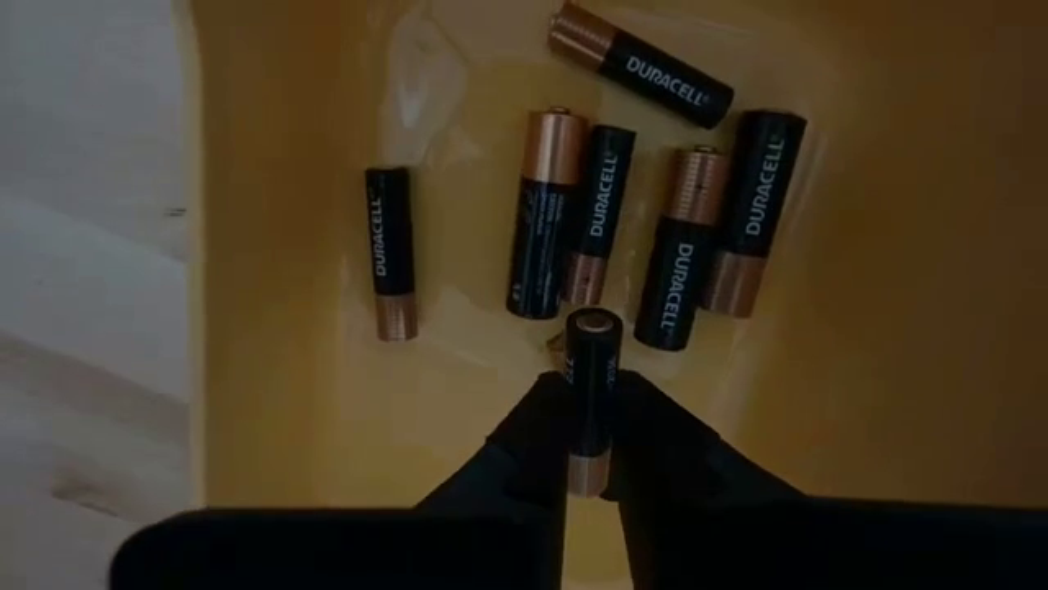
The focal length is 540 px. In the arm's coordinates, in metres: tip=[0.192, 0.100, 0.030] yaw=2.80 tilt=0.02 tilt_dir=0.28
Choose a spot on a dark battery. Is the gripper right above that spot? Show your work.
Dark battery: pixel (609, 153)
Going straight down, the gripper lands at: (569, 318)
Gap right in the picture ≈ 0.007 m
Gap up in the picture ≈ 0.044 m
Picture right, in the arm's axes = (cos(yaw), sin(yaw)) = (cos(2.80), sin(2.80)) = (-0.942, 0.335)
Picture up, in the arm's axes = (-sin(yaw), cos(yaw)) = (-0.335, -0.942)
Move = gap right · picture right + gap up · picture up = 0.007 · (-0.942, 0.335) + 0.044 · (-0.335, -0.942) = (-0.021, -0.039) m
Goal = tip + move = (0.192, 0.100) + (-0.021, -0.039) = (0.171, 0.061) m
Distance to move = √((-0.021)² + (-0.039)²) = 0.044 m
Lined up (within 0.02 m)? 0.044 ≥ 0.02, so no
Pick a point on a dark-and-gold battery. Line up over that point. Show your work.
Dark-and-gold battery: pixel (387, 181)
Going straight down, the gripper lands at: (569, 318)
Gap right in the picture ≈ -0.045 m
Gap up in the picture ≈ 0.037 m
Picture right, in the arm's axes = (cos(yaw), sin(yaw)) = (cos(2.80), sin(2.80)) = (-0.942, 0.335)
Picture up, in the arm's axes = (-sin(yaw), cos(yaw)) = (-0.335, -0.942)
Move = gap right · picture right + gap up · picture up = -0.045 · (-0.942, 0.335) + 0.037 · (-0.335, -0.942) = (0.030, -0.050) m
Goal = tip + move = (0.192, 0.100) + (0.030, -0.050) = (0.222, 0.050) m
Distance to move = √(0.030² + (-0.050)²) = 0.058 m
Already lined up (within 0.02 m)? 0.058 ≥ 0.02, so no
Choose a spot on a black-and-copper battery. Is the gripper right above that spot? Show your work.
Black-and-copper battery: pixel (551, 174)
Going straight down, the gripper lands at: (569, 318)
Gap right in the picture ≈ -0.006 m
Gap up in the picture ≈ 0.039 m
Picture right, in the arm's axes = (cos(yaw), sin(yaw)) = (cos(2.80), sin(2.80)) = (-0.942, 0.335)
Picture up, in the arm's axes = (-sin(yaw), cos(yaw)) = (-0.335, -0.942)
Move = gap right · picture right + gap up · picture up = -0.006 · (-0.942, 0.335) + 0.039 · (-0.335, -0.942) = (-0.007, -0.039) m
Goal = tip + move = (0.192, 0.100) + (-0.007, -0.039) = (0.185, 0.061) m
Distance to move = √((-0.007)² + (-0.039)²) = 0.040 m
Lined up (within 0.02 m)? 0.040 ≥ 0.02, so no
